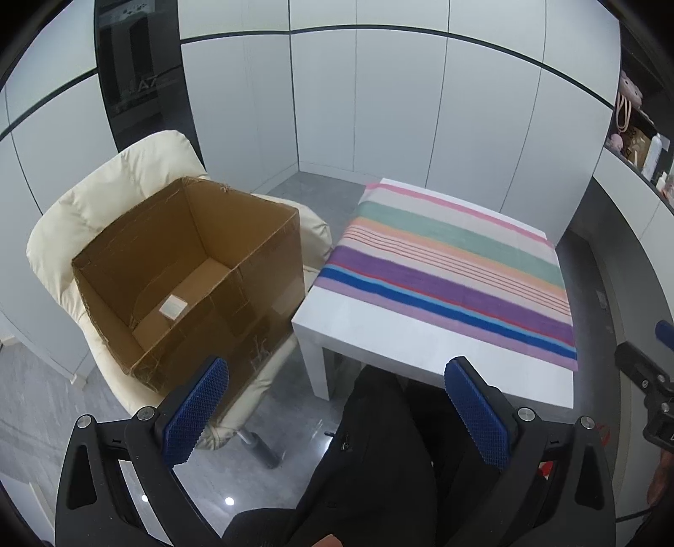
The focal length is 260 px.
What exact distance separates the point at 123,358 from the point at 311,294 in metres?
0.317

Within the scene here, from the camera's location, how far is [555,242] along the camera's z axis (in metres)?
1.119

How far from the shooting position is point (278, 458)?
0.634m

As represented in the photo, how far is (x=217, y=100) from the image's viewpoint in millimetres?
893

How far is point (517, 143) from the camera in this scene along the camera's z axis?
909 millimetres

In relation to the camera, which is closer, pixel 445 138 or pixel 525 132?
pixel 525 132

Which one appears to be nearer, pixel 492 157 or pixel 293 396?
pixel 293 396

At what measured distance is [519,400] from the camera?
0.316m

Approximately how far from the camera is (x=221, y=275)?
52.5cm

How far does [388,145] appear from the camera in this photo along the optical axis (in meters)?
1.311

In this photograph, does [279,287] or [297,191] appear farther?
[297,191]

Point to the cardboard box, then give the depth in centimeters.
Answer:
[189, 274], 52.7 centimeters

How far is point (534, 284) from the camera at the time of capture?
1.509ft

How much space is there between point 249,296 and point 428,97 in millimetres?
1317

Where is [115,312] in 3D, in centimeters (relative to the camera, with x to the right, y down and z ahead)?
(-43.3, 5.5, 37.3)

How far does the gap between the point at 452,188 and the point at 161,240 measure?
55.89 inches

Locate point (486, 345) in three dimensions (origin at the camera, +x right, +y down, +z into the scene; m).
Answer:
(0.256, 0.104, 0.376)

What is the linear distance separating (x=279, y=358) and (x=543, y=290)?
0.586 meters
